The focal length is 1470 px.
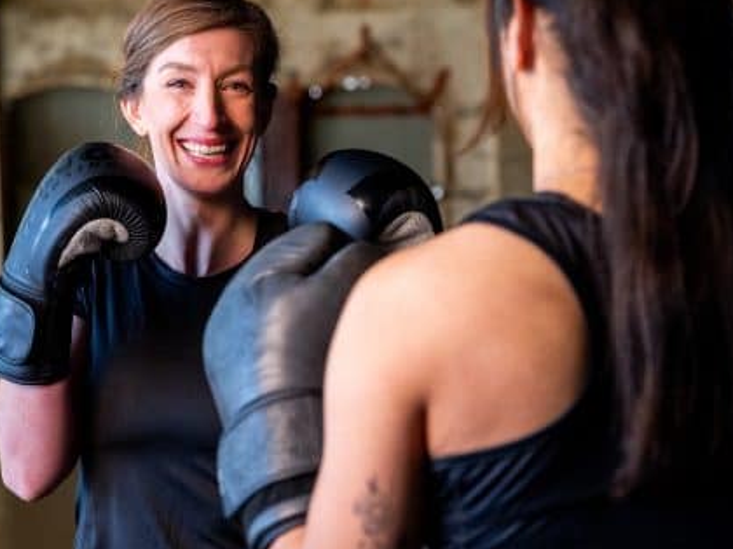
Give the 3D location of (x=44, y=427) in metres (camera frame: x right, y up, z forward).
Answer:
(-0.39, -0.19, 1.79)

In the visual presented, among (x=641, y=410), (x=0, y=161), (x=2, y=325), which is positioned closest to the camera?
(x=641, y=410)

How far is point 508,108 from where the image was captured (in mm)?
1253

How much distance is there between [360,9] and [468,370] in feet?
46.3

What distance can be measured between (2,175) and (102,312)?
1279cm

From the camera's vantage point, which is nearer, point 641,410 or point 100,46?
point 641,410

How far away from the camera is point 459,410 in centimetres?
107

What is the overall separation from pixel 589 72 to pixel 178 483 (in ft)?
2.93

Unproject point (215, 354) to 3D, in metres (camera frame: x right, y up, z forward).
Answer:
(-0.13, -0.07, 1.25)

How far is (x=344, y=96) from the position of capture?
1489cm

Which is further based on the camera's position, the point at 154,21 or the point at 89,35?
the point at 89,35

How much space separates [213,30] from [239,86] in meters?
0.08

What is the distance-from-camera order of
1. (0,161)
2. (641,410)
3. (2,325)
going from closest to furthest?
(641,410), (2,325), (0,161)

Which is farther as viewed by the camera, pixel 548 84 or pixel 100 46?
pixel 100 46

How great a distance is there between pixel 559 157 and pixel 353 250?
0.21 m

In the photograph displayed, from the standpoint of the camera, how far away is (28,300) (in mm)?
1732

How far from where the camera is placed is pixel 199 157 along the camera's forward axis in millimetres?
1851

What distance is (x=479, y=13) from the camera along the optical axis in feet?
48.7

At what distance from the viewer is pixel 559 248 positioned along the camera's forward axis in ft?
3.58

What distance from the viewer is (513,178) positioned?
14751mm

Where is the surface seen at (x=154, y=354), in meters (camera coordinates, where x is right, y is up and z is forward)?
(-0.26, -0.10, 1.82)

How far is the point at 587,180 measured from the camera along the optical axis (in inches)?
44.9

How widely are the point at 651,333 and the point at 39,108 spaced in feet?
47.1
